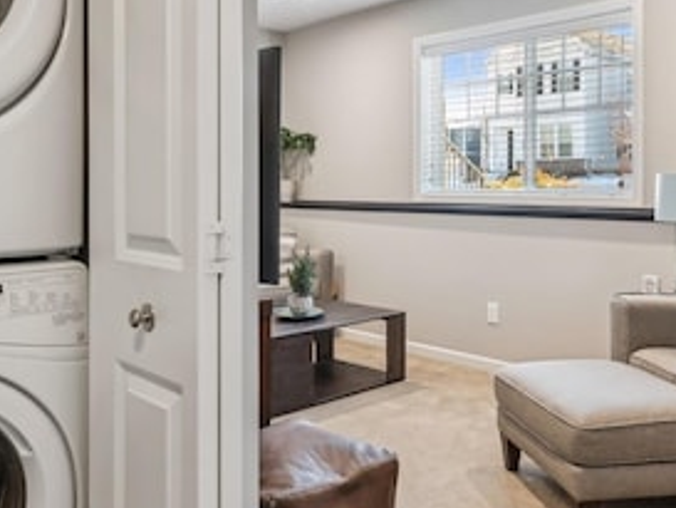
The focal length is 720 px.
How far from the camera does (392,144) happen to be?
4871 millimetres

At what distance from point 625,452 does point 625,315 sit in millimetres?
786

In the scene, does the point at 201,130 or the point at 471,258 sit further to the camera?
the point at 471,258

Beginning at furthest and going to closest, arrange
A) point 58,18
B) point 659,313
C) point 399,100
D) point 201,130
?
1. point 399,100
2. point 659,313
3. point 58,18
4. point 201,130

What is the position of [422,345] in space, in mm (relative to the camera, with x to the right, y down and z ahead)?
(537, 577, 4651)

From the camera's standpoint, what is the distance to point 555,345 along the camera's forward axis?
12.9 ft

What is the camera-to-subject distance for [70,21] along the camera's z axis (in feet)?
4.32

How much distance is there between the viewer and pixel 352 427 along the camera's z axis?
10.9ft

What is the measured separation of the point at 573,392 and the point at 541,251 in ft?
5.51

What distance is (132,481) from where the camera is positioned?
1.27 metres

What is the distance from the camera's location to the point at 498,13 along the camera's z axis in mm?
4148

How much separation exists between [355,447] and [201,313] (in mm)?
883

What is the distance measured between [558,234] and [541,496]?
1.68m

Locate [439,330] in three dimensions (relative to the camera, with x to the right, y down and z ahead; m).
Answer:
(0.64, 0.47, 4.55)

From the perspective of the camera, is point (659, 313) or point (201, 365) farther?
point (659, 313)

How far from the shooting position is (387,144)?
491 centimetres

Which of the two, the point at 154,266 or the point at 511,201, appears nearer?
the point at 154,266

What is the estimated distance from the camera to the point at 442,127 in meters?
4.61

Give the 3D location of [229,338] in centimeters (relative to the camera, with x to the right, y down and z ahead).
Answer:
(-17, 13, 115)

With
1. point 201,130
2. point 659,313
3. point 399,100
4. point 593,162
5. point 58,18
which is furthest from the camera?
point 399,100

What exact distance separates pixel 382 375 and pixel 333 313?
481 millimetres

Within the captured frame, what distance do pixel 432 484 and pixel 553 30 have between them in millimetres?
2583

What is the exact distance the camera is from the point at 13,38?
4.01ft
